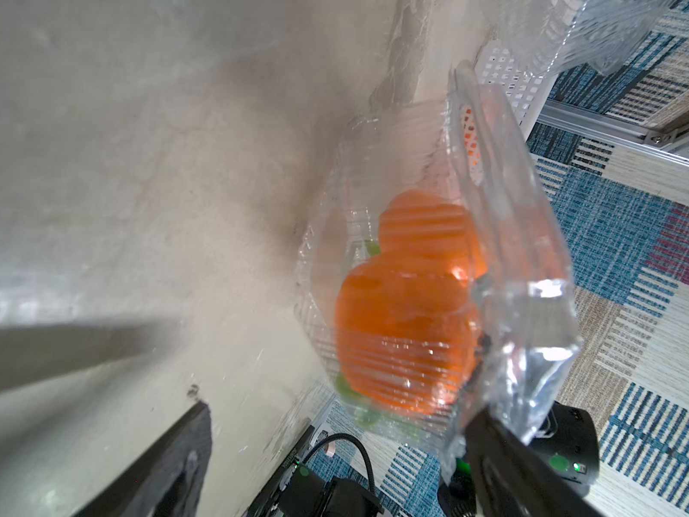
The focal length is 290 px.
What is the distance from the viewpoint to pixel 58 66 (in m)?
0.045

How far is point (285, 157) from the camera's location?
11.1 cm

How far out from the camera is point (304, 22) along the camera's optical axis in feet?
0.289

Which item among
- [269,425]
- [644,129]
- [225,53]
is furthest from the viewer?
[644,129]

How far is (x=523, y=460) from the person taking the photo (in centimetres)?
7.2

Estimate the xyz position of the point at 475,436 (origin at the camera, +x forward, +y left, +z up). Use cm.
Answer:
(9.4, -4.2, -5.3)

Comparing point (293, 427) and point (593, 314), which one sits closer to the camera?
point (293, 427)

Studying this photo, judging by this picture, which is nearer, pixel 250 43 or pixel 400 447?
pixel 250 43

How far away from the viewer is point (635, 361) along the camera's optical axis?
1.887 ft

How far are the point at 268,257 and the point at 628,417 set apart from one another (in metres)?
0.790

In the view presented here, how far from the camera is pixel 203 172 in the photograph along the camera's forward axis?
0.080m

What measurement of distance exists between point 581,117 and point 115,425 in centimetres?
82.5

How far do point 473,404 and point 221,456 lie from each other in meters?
0.175

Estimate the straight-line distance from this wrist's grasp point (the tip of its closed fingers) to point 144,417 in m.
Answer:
0.072

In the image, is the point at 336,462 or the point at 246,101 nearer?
the point at 246,101

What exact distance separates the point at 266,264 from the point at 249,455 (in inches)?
7.69

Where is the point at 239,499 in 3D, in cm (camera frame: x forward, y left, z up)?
(28.7, 10.3, -22.1)

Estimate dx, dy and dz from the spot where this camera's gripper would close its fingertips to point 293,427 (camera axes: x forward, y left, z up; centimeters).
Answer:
(28.3, 6.6, -15.7)

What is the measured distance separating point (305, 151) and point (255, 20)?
0.052m

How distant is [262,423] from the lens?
24.4 centimetres

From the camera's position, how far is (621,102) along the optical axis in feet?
1.776

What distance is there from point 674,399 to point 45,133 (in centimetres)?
88.0

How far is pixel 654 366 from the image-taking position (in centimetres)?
56.6

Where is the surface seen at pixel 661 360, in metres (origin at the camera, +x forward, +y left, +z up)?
(0.563, -0.603, -0.181)

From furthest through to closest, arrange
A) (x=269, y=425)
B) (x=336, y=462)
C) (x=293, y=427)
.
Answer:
(x=336, y=462)
(x=293, y=427)
(x=269, y=425)

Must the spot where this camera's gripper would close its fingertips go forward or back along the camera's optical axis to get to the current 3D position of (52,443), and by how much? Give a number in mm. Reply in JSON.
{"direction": "back", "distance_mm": 20}

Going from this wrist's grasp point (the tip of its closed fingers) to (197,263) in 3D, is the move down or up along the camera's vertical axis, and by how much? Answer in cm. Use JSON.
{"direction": "up", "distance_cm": 4.7}
